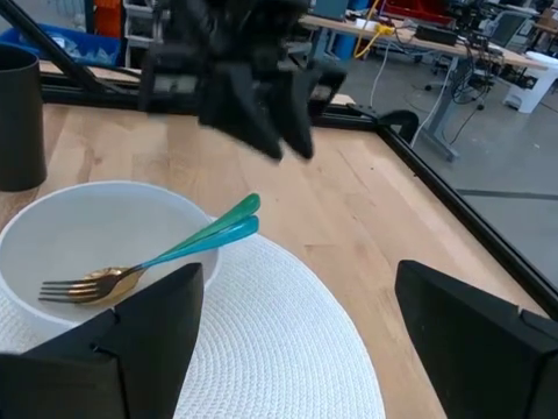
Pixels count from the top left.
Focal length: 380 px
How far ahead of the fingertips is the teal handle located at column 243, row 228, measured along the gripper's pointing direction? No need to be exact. roughly 6 inches
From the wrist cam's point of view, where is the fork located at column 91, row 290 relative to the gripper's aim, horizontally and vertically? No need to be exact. left by 6 inches and down by 4 inches
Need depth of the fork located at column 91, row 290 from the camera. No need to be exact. roughly 12 inches
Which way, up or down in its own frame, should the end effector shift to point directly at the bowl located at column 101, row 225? down
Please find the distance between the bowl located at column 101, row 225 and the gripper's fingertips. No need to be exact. roughly 10 inches
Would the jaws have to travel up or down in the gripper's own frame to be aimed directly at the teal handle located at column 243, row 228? down
